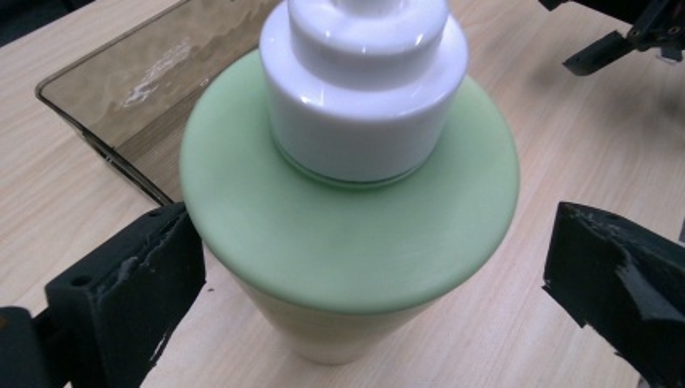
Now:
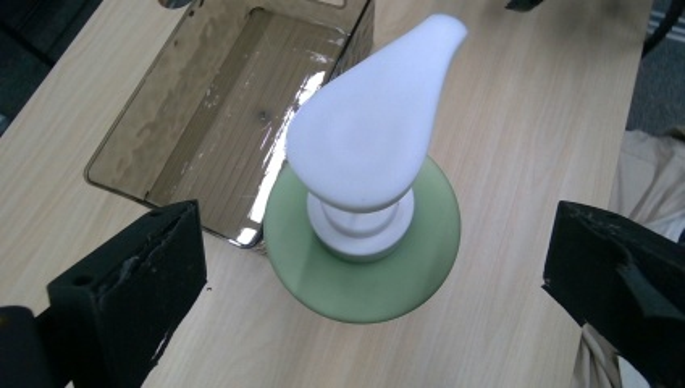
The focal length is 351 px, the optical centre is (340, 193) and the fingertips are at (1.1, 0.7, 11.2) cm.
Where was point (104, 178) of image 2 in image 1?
[64, 103]
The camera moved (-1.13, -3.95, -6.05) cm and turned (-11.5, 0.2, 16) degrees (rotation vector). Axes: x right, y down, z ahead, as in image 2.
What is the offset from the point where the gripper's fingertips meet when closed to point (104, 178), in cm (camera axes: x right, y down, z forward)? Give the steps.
Same point in image 1: (64, 103)
Lens distortion: small
Without the rotation = (64, 103) rotated by (11.5, -0.2, -16) degrees = (23, 111)
Disparity in x = 23 - 104 = -81 px
Pixels from centre = 23 - 340 = -317 px
Depth = (focal length * move right - pixels from centre * move ahead) / disparity = (351 * (-1.13) - (-317) * (-6.05)) / (-81) = (-396.63 - 1917.85) / (-81) = -2314.48 / (-81) = 28.6 cm
Right of the camera: about -19.5 cm
Down from the camera: about -1.2 cm
Offset = (right, down, depth) - fingertips = (-19.5, -1.2, 28.6) - (1.1, 0.7, 11.2) = (-20.6, -1.9, 17.4) cm
Between the fingers? no
